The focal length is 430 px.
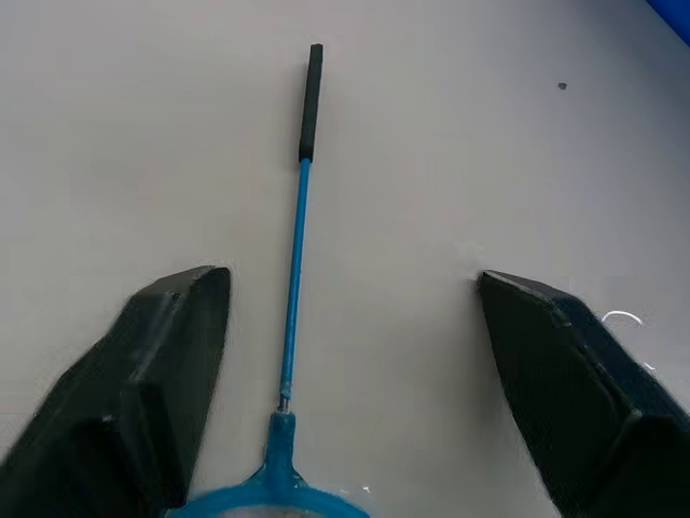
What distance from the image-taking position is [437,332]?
98 millimetres

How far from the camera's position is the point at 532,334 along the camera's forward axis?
75 mm

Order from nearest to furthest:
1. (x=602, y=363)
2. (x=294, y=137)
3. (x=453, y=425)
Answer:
(x=602, y=363) → (x=453, y=425) → (x=294, y=137)

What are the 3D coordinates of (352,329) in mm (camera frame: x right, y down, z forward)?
(2, 16, 96)

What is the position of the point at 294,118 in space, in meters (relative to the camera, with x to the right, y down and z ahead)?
(-0.013, -0.037, 0.112)

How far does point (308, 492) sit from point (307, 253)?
5.1 cm

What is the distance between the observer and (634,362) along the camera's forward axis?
0.06m

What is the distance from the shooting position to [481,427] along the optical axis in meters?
0.09

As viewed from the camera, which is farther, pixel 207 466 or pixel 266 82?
pixel 266 82

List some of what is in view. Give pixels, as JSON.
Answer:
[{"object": "net", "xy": [297, 270]}]

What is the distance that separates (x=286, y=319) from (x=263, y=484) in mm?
33

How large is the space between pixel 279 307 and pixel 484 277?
4.9 cm

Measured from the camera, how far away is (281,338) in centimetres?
9.5

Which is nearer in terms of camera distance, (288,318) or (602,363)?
(602,363)

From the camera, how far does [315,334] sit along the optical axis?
0.312ft

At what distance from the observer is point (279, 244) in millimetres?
101

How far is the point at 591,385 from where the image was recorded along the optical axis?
0.06 metres

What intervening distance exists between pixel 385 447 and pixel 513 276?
4.4cm
